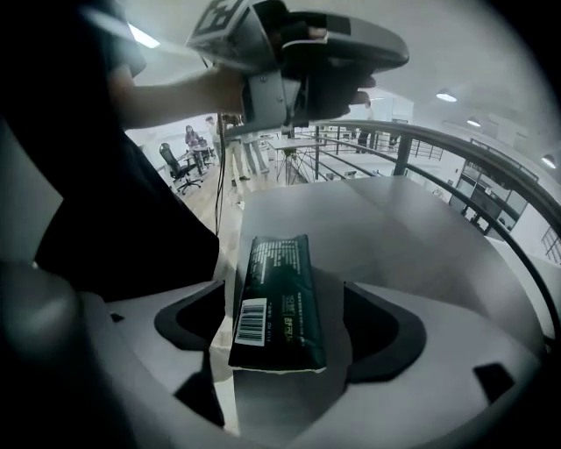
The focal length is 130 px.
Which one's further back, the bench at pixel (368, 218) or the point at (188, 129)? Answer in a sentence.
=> From the camera's viewpoint, the farther of the bench at pixel (368, 218) and the point at (188, 129) is the point at (188, 129).
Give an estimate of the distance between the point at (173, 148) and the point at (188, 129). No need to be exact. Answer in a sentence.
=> From the point at (173, 148) to the point at (188, 129) it is 0.8 meters.
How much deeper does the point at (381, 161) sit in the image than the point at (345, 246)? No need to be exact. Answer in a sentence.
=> The range offset of the point at (381, 161) beyond the point at (345, 246) is 3.3 meters.
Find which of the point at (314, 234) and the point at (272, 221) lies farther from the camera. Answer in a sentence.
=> Measured from the camera, the farther of the point at (314, 234) and the point at (272, 221) is the point at (272, 221).
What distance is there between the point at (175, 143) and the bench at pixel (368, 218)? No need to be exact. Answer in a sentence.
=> The direct distance between the point at (175, 143) and the bench at pixel (368, 218) works out to 5.6 meters.
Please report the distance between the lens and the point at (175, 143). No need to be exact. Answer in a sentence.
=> From the viewpoint of this photo, the point at (175, 143) is 3.4 meters away.
